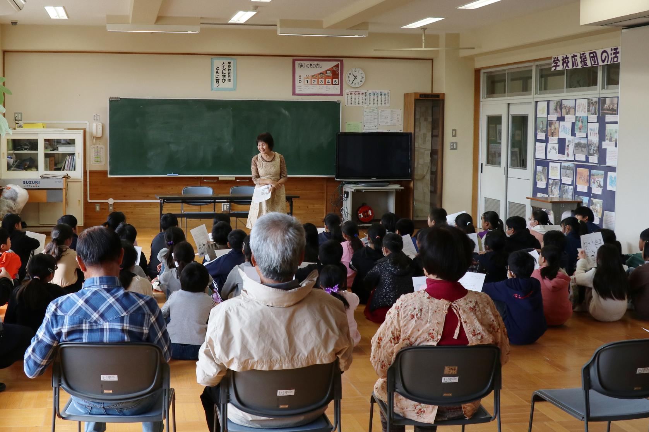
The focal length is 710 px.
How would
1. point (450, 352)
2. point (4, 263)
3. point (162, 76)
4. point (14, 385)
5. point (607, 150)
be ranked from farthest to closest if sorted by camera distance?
1. point (162, 76)
2. point (607, 150)
3. point (4, 263)
4. point (14, 385)
5. point (450, 352)

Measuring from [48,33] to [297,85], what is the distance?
352 cm

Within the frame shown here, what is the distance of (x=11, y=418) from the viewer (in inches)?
135

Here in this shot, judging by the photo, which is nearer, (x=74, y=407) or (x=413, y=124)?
(x=74, y=407)

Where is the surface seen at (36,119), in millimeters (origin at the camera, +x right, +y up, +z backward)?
(-3995, 1339, -9808)

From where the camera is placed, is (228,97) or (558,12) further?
(228,97)

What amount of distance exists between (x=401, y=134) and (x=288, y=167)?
1762mm

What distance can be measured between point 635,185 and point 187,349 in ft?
15.1

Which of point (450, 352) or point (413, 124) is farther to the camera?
point (413, 124)

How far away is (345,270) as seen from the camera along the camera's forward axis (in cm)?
447

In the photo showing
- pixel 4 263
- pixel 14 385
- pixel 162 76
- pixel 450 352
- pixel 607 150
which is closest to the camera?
pixel 450 352

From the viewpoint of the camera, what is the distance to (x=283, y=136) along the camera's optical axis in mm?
10495

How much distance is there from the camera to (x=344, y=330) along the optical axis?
2.32 m

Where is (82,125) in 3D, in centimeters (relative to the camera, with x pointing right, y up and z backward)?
(-340, 128, -994)

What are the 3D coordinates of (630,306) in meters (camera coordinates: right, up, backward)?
(2.51, -0.74, -5.85)

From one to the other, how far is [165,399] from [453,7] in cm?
682

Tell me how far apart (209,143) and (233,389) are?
8300mm

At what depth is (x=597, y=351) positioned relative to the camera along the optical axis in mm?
2464

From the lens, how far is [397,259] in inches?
195

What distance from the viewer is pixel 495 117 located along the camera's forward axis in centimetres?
1035

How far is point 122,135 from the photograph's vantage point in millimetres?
9972

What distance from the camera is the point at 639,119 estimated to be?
6642 millimetres

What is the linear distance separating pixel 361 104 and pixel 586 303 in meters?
5.76
